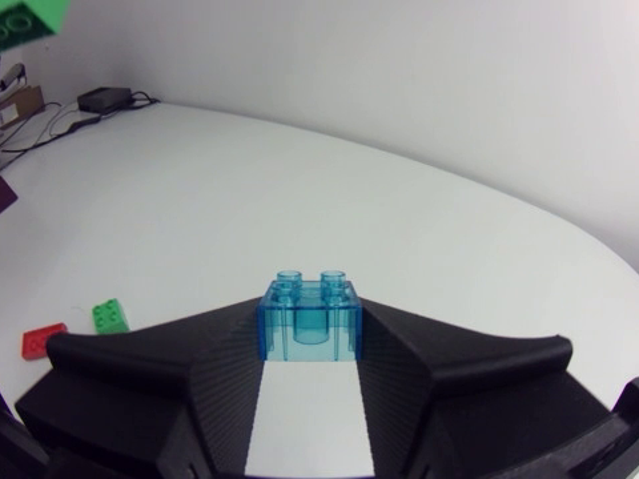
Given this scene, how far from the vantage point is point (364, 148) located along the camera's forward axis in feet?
1.925

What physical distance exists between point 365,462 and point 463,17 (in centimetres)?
61.1

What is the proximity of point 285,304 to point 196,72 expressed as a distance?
79.0cm

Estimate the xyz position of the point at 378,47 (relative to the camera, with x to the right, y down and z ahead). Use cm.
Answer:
(11.1, -35.2, 46.9)

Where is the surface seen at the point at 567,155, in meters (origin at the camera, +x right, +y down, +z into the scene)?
(0.476, -0.153, 0.417)

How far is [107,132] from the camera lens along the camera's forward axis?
1.989 ft

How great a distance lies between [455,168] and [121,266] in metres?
0.593

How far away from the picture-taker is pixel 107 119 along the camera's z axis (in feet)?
2.234

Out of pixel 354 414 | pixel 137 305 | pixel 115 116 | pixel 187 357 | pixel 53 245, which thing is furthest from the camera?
pixel 115 116

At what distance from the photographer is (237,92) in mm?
656

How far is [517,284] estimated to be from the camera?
33.7cm

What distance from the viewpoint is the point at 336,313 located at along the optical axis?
100 mm

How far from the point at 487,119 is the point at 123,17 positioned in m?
1.073

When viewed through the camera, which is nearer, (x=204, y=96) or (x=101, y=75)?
(x=204, y=96)

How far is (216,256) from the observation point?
33.7 centimetres

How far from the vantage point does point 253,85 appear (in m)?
0.627

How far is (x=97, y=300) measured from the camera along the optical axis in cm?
26.6

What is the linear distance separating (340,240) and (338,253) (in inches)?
0.92

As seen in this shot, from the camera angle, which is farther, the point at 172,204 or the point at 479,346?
the point at 172,204

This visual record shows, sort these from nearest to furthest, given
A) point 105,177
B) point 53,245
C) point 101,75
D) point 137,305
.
point 137,305 < point 53,245 < point 105,177 < point 101,75

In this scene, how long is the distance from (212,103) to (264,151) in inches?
12.11

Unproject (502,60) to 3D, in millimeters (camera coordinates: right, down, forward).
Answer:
(319, -303, 384)

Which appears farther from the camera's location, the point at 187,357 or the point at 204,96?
the point at 204,96
